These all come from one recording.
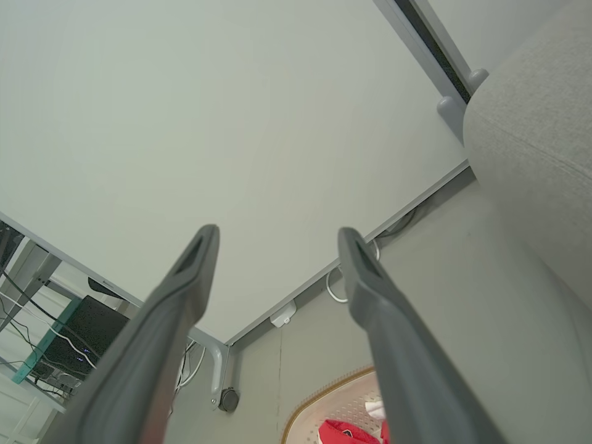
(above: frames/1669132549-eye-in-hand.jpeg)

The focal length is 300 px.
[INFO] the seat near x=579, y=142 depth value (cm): 24.5
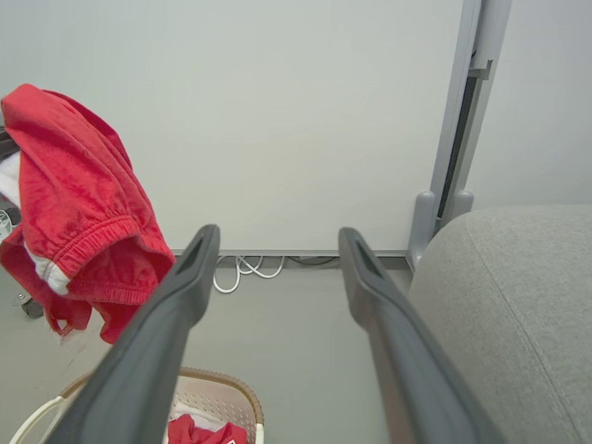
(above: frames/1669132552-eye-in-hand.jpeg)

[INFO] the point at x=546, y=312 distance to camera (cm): 25.6
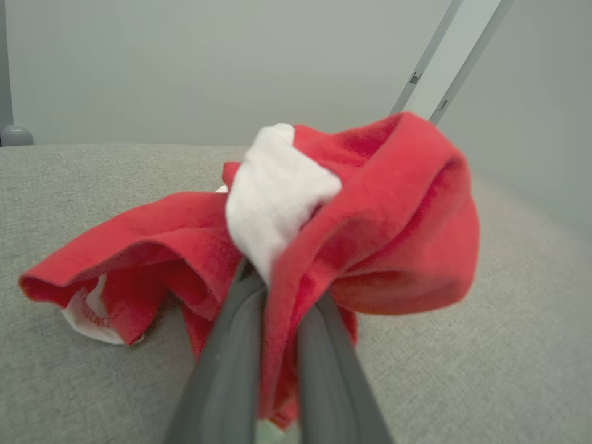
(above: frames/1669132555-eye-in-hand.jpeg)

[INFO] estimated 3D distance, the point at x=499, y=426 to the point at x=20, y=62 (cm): 61.7
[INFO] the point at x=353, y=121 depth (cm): 99.1
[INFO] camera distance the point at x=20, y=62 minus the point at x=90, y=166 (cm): 13.7
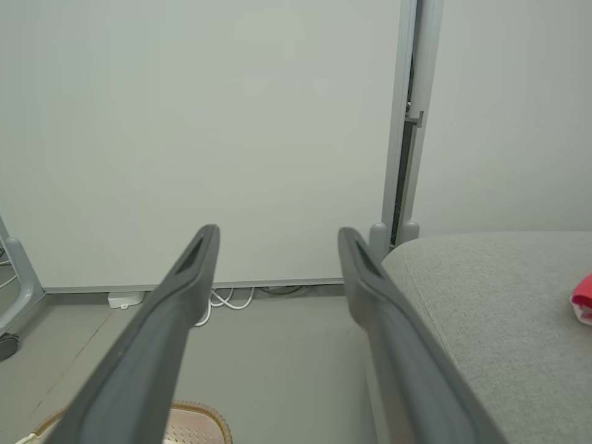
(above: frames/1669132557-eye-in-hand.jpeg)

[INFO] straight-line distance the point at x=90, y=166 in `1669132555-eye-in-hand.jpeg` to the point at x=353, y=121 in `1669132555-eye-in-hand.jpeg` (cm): 88.1
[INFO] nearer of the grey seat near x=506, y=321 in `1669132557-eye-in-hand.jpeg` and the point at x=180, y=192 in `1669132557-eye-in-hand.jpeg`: grey seat near x=506, y=321 in `1669132557-eye-in-hand.jpeg`
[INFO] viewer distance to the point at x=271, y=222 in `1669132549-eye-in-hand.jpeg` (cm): 79.1
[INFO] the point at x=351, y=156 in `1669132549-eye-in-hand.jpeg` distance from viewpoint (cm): 71.4
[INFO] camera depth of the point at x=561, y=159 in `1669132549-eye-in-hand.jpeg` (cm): 25.8
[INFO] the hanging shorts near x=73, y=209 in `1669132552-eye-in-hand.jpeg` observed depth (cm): 17.2
